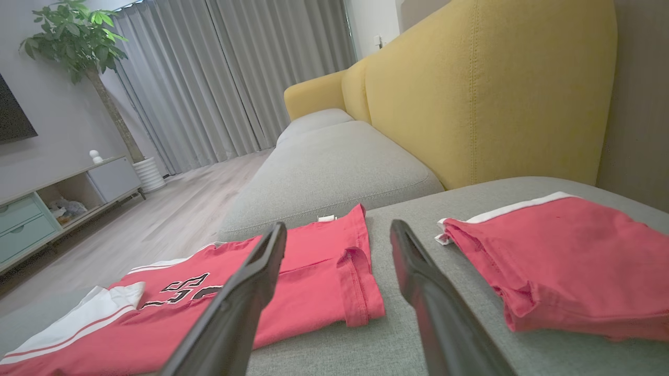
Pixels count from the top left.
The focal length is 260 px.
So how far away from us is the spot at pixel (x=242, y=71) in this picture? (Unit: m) ~3.20 meters
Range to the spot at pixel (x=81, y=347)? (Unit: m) ~0.24 meters
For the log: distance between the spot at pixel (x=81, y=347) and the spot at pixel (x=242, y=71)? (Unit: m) ~3.61 meters
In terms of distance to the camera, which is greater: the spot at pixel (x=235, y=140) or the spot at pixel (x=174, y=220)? The spot at pixel (x=235, y=140)
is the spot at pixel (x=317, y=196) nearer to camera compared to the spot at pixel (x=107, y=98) Yes
